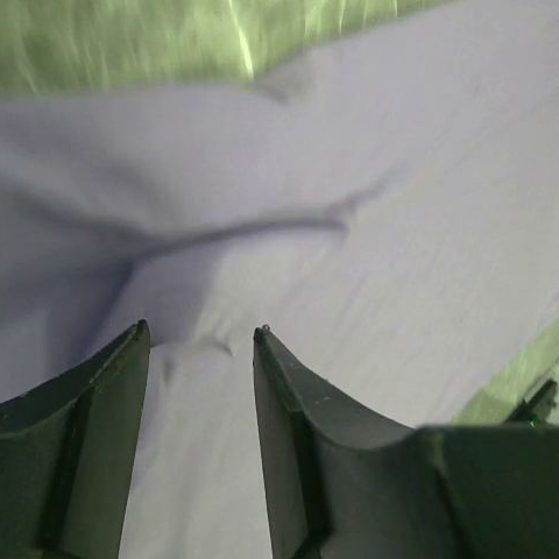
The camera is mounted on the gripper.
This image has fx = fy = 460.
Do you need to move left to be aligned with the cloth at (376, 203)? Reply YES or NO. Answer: NO
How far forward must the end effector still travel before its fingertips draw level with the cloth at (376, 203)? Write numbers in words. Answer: one hundred thirty-eight millimetres
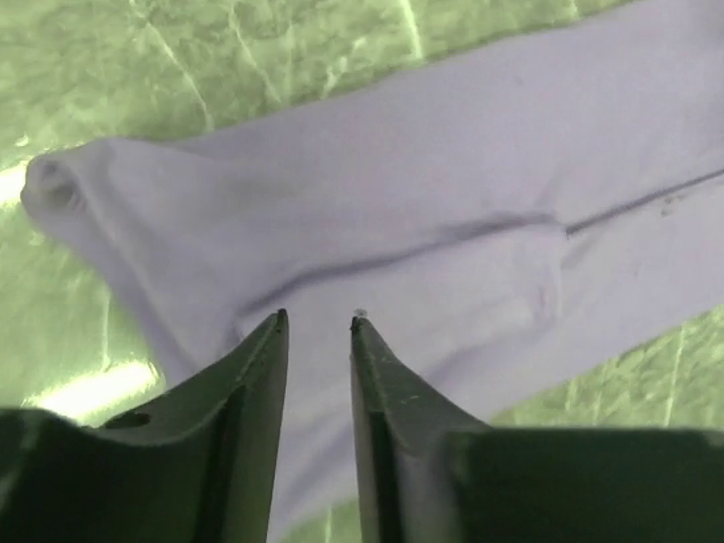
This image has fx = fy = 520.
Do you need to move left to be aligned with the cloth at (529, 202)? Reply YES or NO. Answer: NO
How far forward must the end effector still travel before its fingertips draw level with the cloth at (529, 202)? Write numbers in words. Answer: one hundred sixty-one millimetres
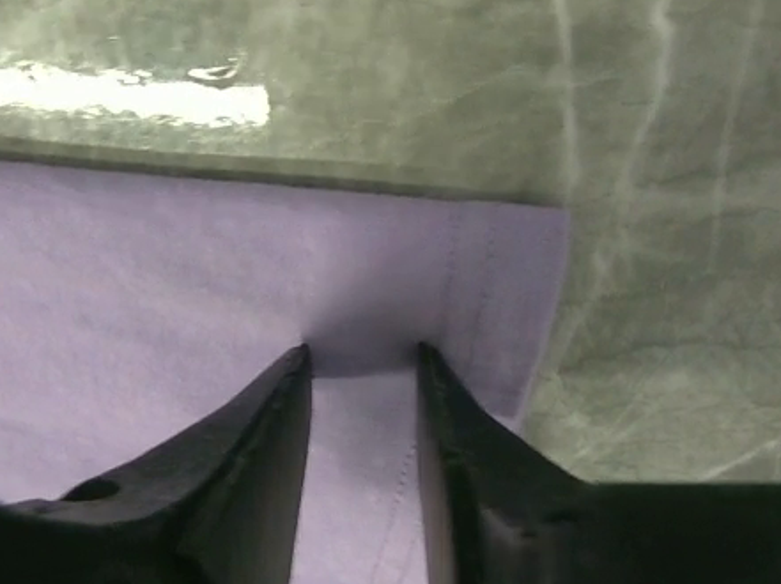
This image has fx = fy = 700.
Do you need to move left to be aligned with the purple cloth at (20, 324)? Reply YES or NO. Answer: YES
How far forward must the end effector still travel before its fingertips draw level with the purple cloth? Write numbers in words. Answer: twelve millimetres
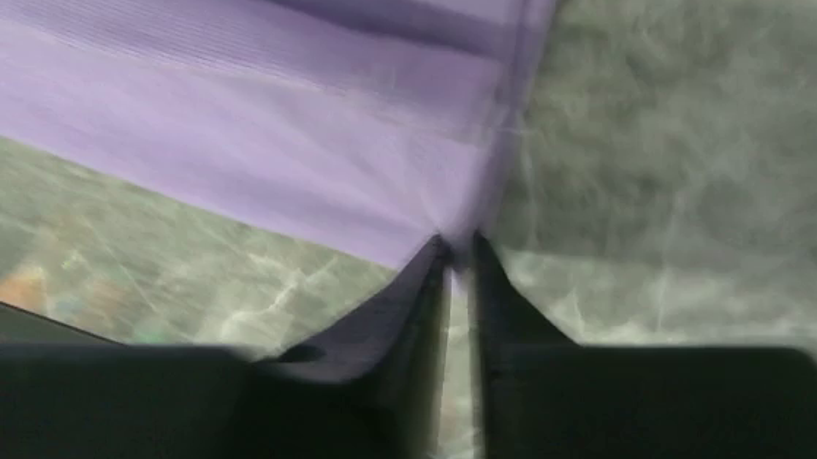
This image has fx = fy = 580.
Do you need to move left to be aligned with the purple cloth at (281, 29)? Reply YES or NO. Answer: YES
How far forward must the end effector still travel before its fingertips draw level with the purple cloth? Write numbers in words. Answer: thirteen millimetres
